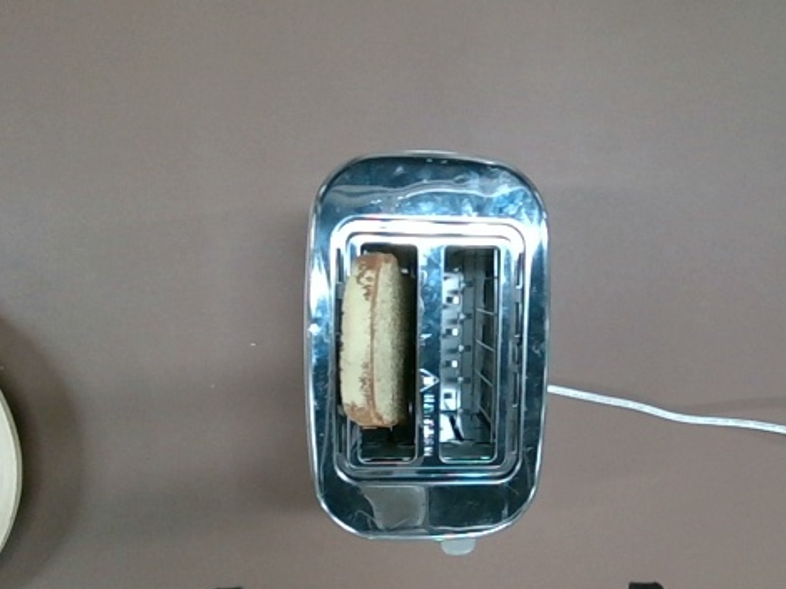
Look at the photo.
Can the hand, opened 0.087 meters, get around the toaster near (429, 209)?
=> No
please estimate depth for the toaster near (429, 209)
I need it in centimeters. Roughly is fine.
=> Approximately 40 centimeters.
